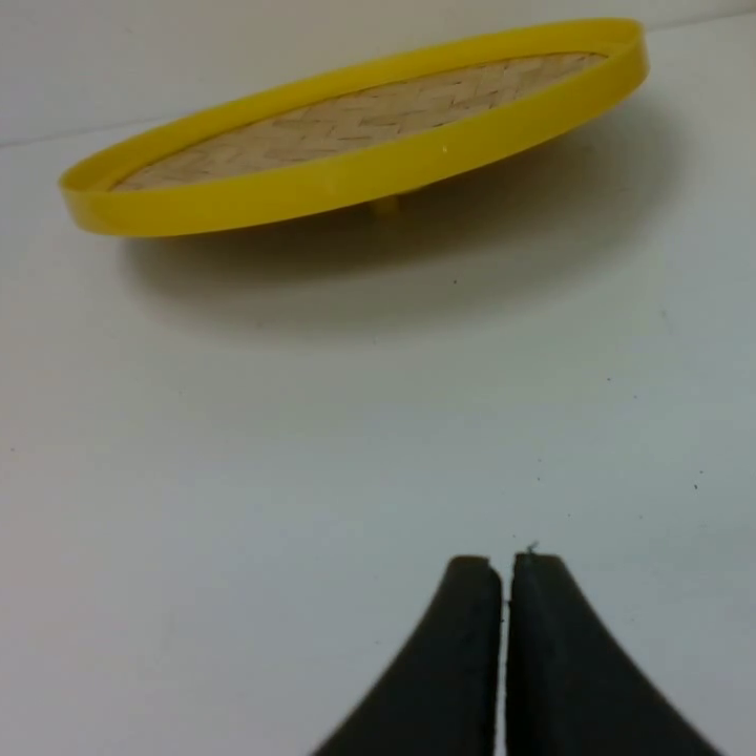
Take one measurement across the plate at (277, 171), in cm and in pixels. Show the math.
Physical span ≈ 22.3 cm
Edge pixels: (70, 212), (646, 58)
Apparent span = √((646 - 70)² + (212 - 58)²) = 596 px
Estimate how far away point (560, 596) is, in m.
0.102
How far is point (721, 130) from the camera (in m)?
0.459
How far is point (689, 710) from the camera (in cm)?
24.3
